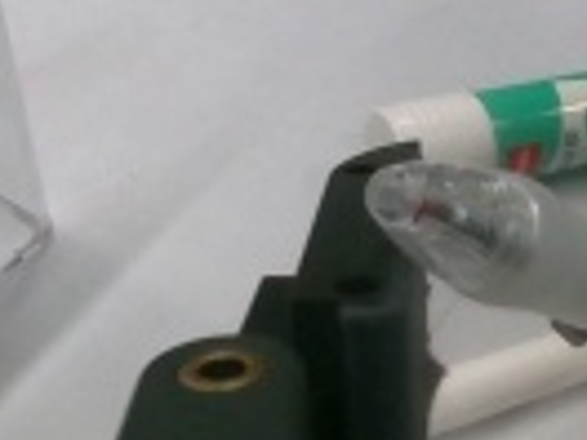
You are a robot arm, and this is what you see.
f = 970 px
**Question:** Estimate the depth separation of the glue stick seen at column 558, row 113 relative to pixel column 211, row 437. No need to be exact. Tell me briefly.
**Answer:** Just about 178mm.

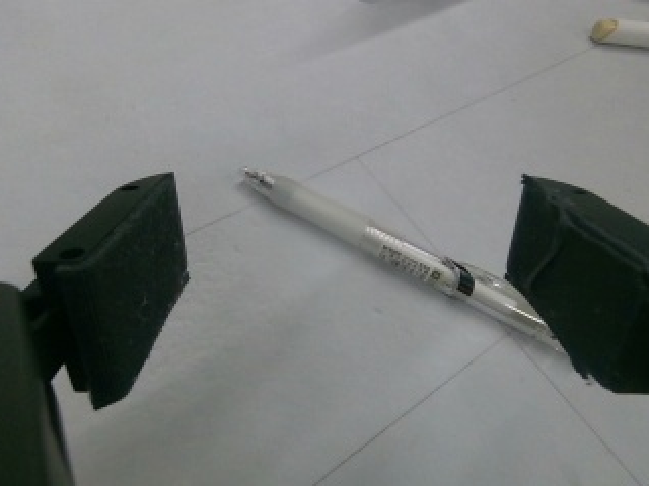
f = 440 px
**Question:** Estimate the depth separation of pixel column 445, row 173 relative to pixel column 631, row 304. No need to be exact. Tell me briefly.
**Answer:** Just about 117mm.

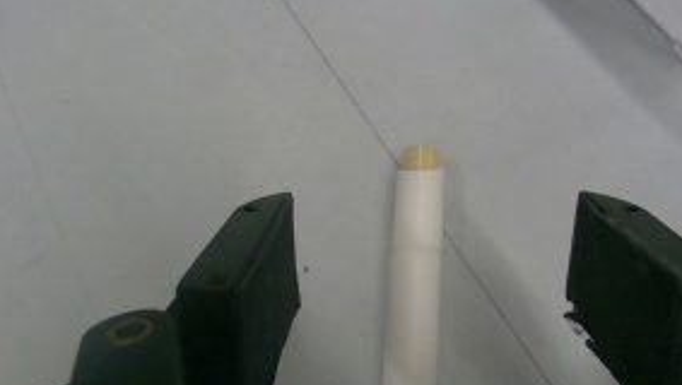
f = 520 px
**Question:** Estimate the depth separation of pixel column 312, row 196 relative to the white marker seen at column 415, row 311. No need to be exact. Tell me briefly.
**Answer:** Just about 26mm.

